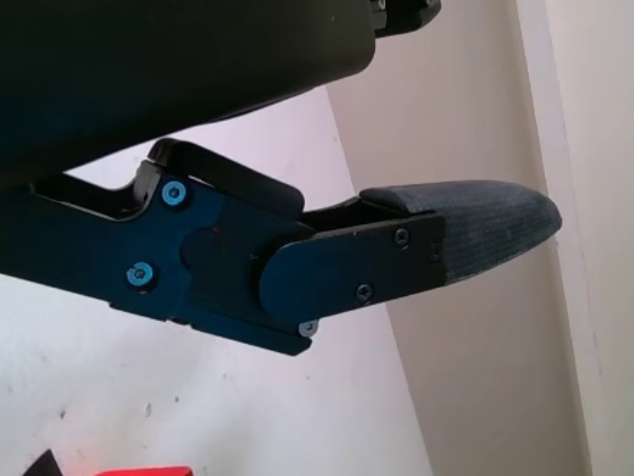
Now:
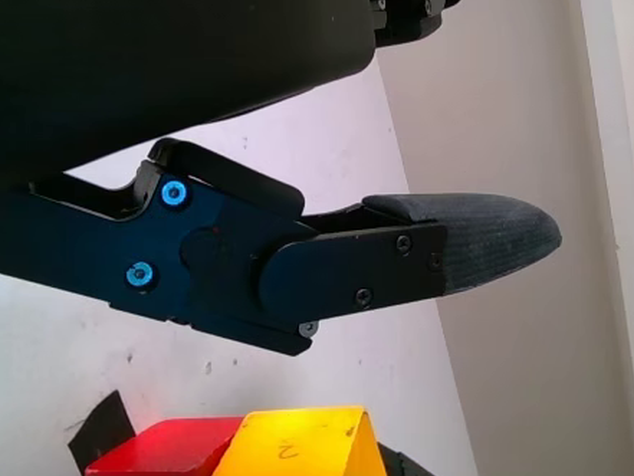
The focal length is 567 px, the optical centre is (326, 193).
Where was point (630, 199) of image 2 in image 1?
[569, 200]
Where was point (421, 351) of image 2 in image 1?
[374, 356]
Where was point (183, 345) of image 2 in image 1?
[120, 392]
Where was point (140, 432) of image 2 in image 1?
out of view
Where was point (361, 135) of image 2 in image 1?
[306, 148]
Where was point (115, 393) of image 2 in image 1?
[48, 453]
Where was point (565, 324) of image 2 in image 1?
[512, 320]
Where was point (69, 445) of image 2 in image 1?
out of view
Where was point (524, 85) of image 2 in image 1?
[465, 92]
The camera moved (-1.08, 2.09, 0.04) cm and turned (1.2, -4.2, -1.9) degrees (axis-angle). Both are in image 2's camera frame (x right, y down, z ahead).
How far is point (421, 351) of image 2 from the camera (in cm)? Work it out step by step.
Same point in image 1: (374, 356)
Lens distortion: small
Corrected for the turn = (374, 356) rotated by (-1.2, 4.2, 1.9) degrees = (411, 373)
Shift in y = 373 − 351 = 22 px
Pixels from centre = 373 − 193 = 180 px
Depth = (focal length × move down − pixels from centre × move ahead) / shift = (567 × 2.09 − 180 × 0.04) / 22 = (1185.03 − 7.2) / 22 = 1177.83 / 22 = 53.5 cm
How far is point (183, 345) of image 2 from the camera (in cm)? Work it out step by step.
Same point in image 1: (120, 392)
Lens distortion: small
Corrected for the turn = (120, 392) rotated by (-1.2, 4.2, 1.9) degrees = (158, 394)
Shift in y = 394 − 345 = 49 px
Pixels from centre = 394 − 193 = 201 px
Depth = (focal length × move down − pixels from centre × move ahead) / shift = (567 × 2.09 − 201 × 0.04) / 49 = (1185.03 − 8.04) / 49 = 1176.99 / 49 = 24.0 cm
